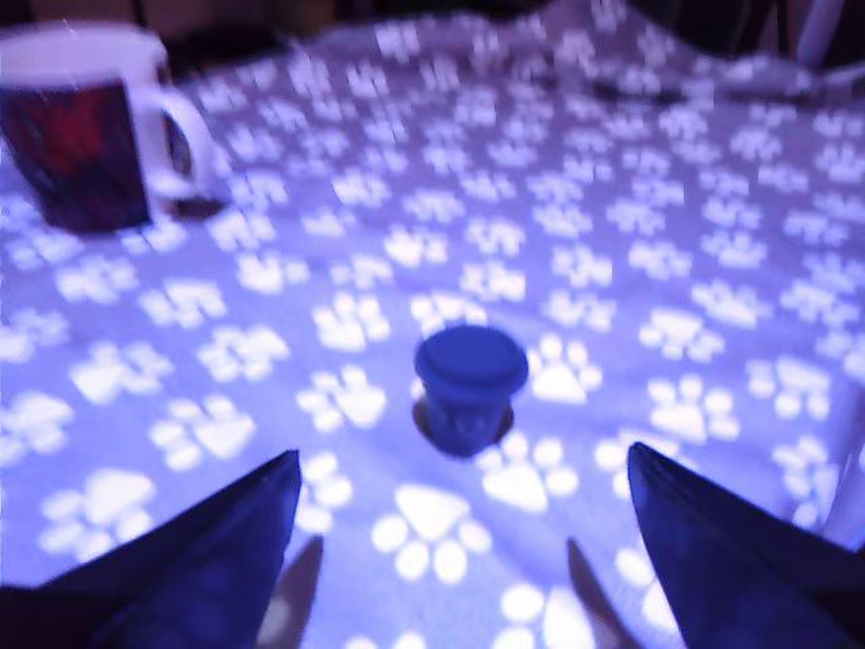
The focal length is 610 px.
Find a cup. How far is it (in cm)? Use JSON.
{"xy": [469, 365], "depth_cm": 18.5}
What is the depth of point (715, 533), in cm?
9.2
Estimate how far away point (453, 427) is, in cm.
19.6
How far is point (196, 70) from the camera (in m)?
0.493
